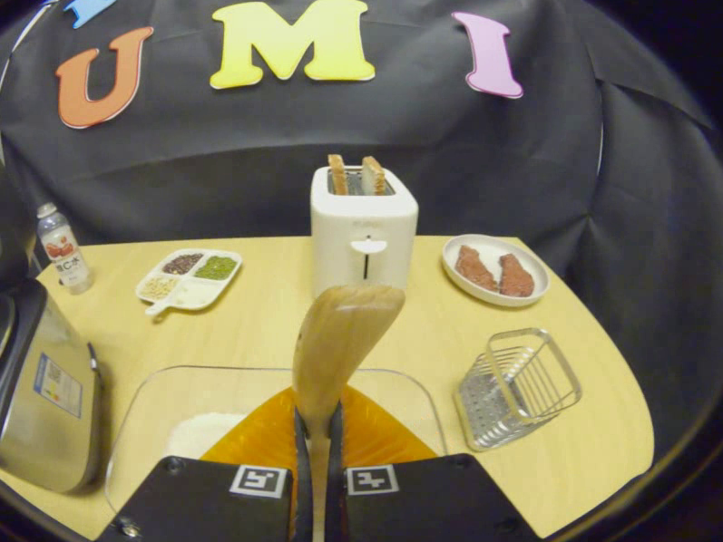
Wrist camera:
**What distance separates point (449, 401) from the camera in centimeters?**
27.8 cm.

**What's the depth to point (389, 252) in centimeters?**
Roughly 33.5 cm.

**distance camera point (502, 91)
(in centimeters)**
52.6 cm or so.

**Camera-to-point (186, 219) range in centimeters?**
About 59.1 cm from the camera.

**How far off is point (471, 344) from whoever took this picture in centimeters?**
Close to 35.3 cm.

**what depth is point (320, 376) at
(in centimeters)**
Approximately 9.7 cm.

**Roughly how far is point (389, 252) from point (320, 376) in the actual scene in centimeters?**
roughly 25.2 cm

